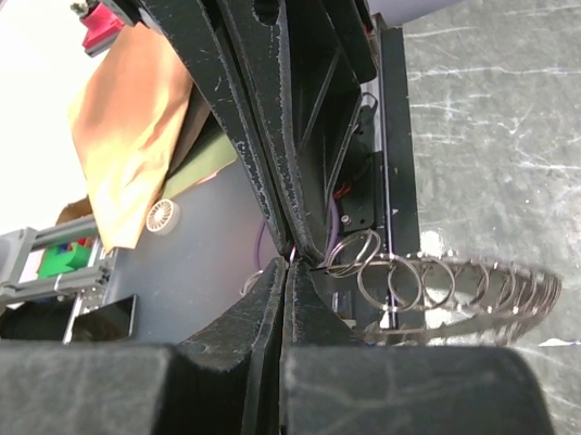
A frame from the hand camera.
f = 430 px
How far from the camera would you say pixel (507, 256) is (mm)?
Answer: 430 millimeters
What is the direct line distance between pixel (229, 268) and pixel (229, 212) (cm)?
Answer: 9.8 centimeters
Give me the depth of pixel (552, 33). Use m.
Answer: 0.520 meters
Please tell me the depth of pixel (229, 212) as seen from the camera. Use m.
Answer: 0.672 meters
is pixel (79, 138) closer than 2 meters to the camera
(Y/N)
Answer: Y
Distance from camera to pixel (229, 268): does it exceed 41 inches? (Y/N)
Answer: N
